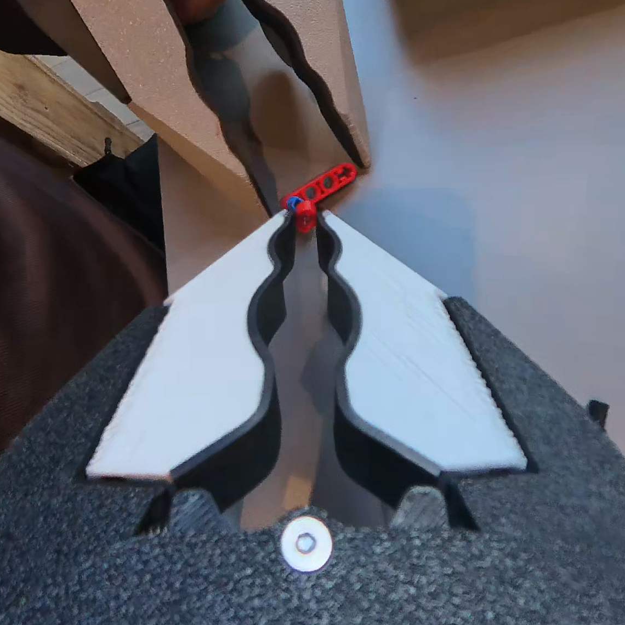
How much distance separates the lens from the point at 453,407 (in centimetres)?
7.6

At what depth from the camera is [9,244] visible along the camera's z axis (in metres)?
0.196

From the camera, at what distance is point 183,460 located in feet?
0.221

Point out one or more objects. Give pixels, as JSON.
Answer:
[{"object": "red bush", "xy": [307, 219]}]

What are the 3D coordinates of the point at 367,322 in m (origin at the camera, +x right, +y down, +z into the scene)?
(0.011, 0.001, 0.091)

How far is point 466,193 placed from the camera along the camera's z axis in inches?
6.22

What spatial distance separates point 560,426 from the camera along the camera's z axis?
0.240ft

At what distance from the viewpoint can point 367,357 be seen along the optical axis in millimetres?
84

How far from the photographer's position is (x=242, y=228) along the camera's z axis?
0.182 m

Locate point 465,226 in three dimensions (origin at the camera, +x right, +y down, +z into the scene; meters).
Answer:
(0.055, -0.032, 0.156)

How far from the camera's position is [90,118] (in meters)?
0.721

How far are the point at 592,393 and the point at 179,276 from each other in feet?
0.509
